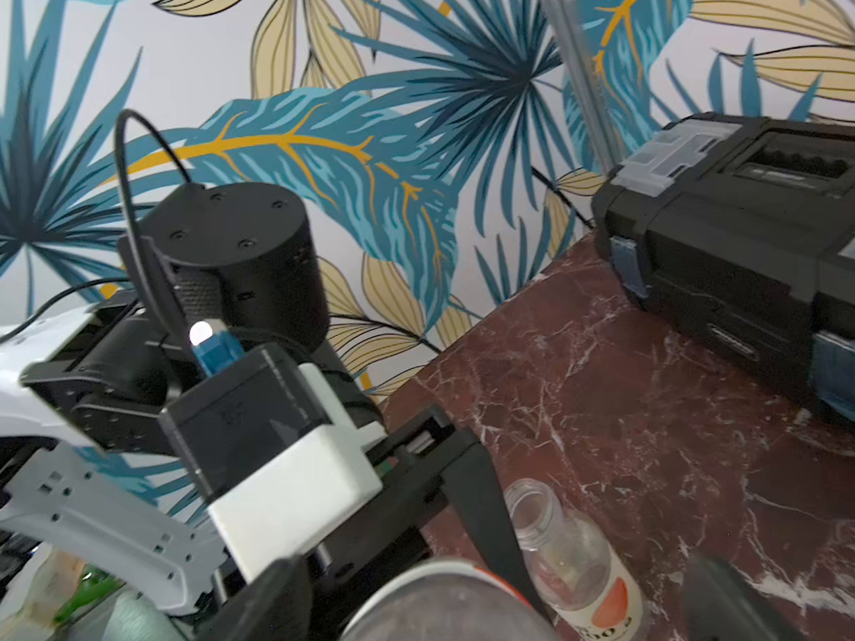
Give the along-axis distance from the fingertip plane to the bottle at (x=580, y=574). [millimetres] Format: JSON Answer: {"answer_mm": 156}
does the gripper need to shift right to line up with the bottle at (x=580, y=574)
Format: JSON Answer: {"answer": true}
